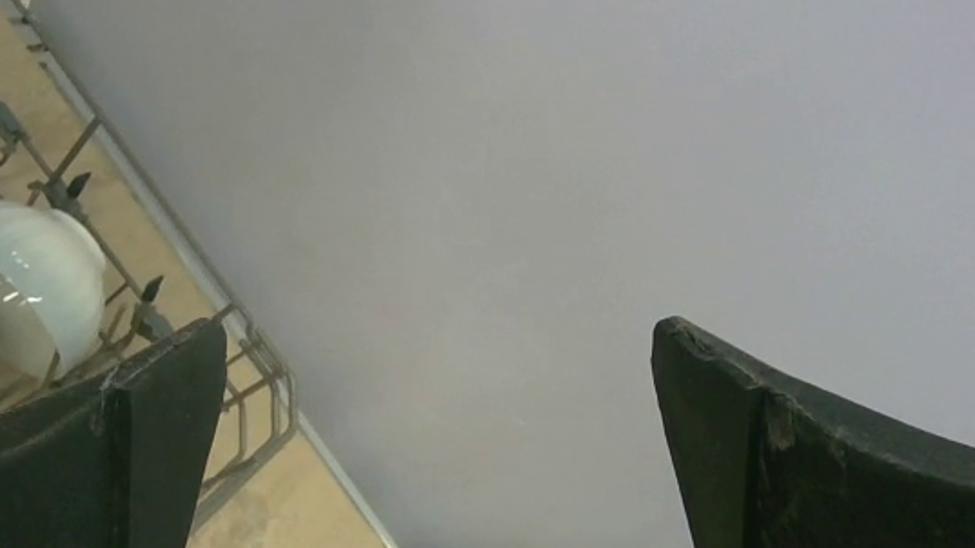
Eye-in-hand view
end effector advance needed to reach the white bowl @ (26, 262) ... 0.160 m
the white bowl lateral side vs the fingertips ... Left
